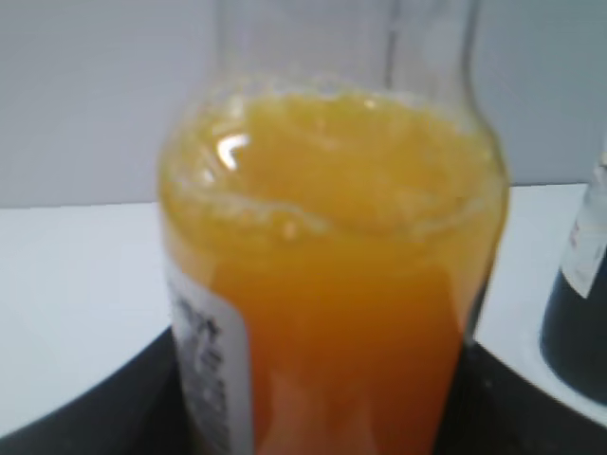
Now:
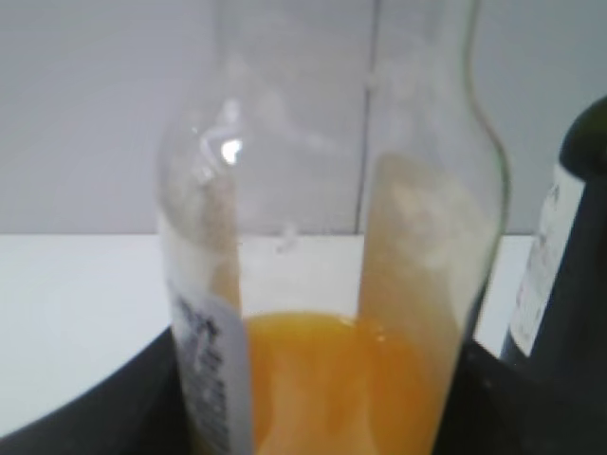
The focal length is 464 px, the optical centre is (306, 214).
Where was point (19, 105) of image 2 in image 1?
[28, 38]
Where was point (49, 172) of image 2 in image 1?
[64, 115]
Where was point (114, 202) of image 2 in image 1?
[135, 148]
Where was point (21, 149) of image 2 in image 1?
[32, 89]
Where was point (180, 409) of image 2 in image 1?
on the gripper
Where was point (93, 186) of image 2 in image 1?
[112, 130]
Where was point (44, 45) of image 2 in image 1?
out of view
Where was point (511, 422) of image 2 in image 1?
on the gripper
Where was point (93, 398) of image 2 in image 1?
on the gripper
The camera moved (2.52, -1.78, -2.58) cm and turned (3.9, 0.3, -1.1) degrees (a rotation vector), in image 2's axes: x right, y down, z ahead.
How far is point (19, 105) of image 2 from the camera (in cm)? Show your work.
In image 1: (28, 38)
Lens distortion: small
With the camera's turn undone = (28, 38) rotated by (-3.9, -0.3, 1.1) degrees = (34, 68)
Parallax in y = 68 - 105 = -37 px
Pixels from centre = 68 - 214 = -146 px
Depth = (focal length · move down - pixels from centre · move ahead) / parallax = (464 · (-1.78) - (-146) · (-2.58)) / (-37) = (-825.92 - 376.68) / (-37) = -1202.6 / (-37) = 32.5 cm
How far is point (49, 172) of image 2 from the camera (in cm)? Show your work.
In image 1: (64, 115)
Lens distortion: small
With the camera's turn undone = (64, 115) rotated by (-3.9, -0.3, 1.1) degrees = (66, 143)
Parallax in y = 143 - 172 = -29 px
Pixels from centre = 143 - 214 = -71 px
Depth = (focal length · move down - pixels from centre · move ahead) / parallax = (464 · (-1.78) - (-71) · (-2.58)) / (-29) = (-825.92 - 183.18) / (-29) = -1009.1 / (-29) = 34.8 cm
